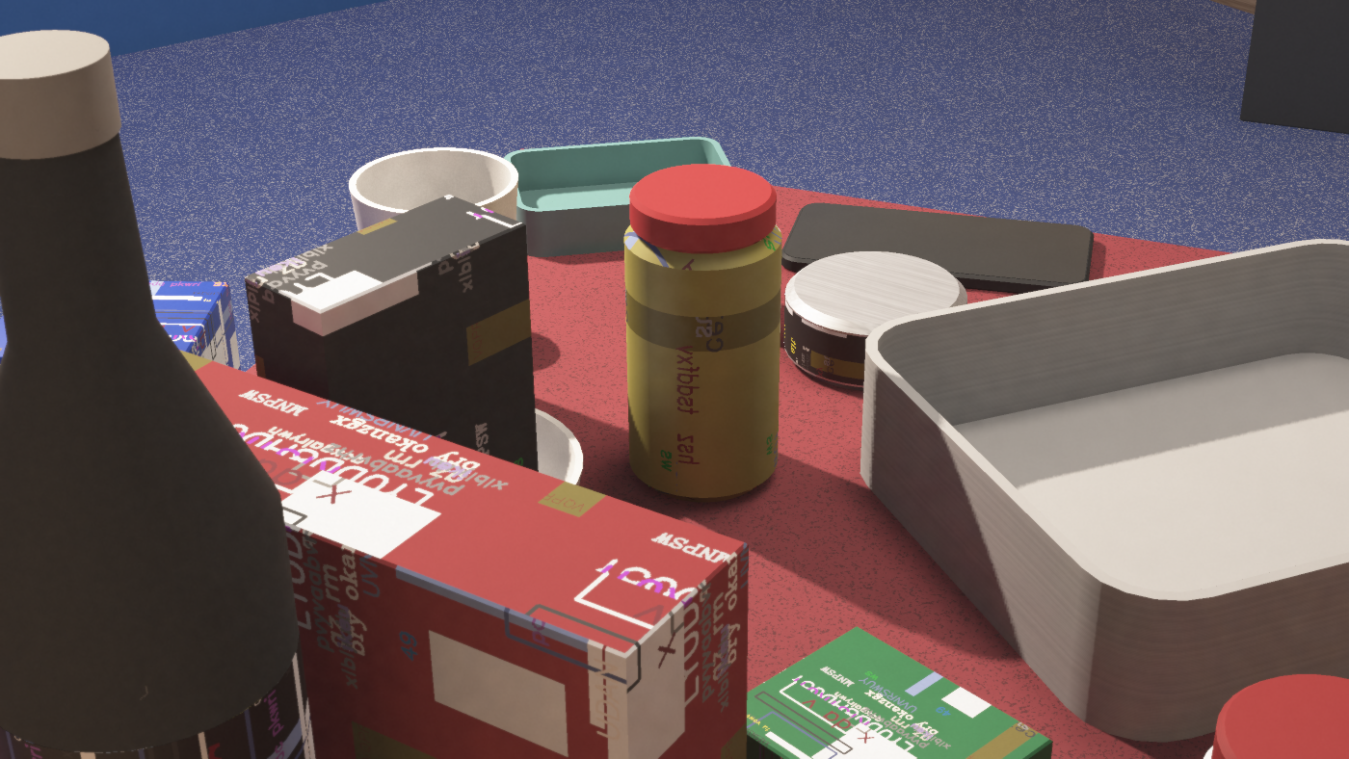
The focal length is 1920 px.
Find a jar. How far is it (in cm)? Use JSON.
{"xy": [702, 330], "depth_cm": 75.4}
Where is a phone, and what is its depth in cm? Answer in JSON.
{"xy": [947, 245], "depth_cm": 100.0}
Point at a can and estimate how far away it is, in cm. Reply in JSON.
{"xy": [856, 306], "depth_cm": 87.9}
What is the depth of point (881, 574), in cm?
75.3
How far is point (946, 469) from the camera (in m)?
0.735
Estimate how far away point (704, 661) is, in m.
0.492
